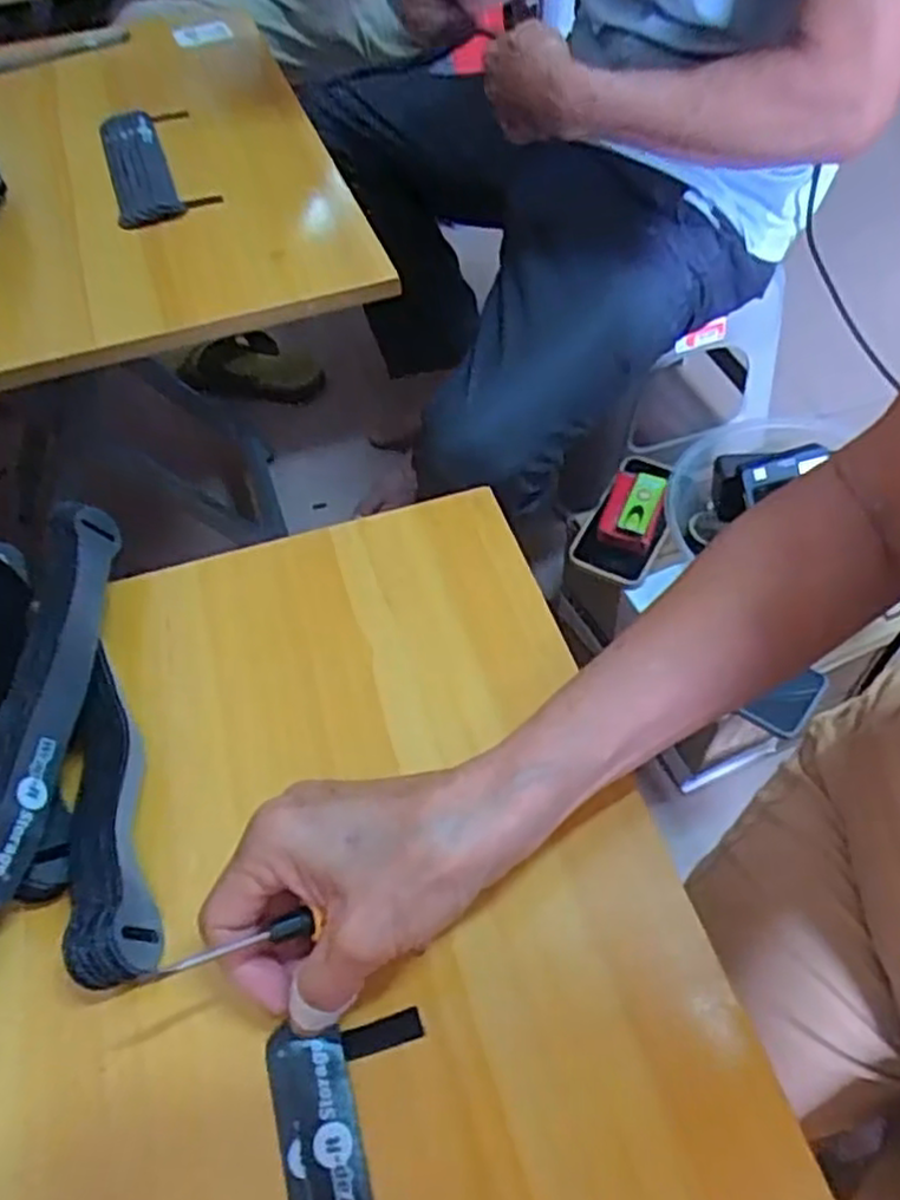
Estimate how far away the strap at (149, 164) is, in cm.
69.8
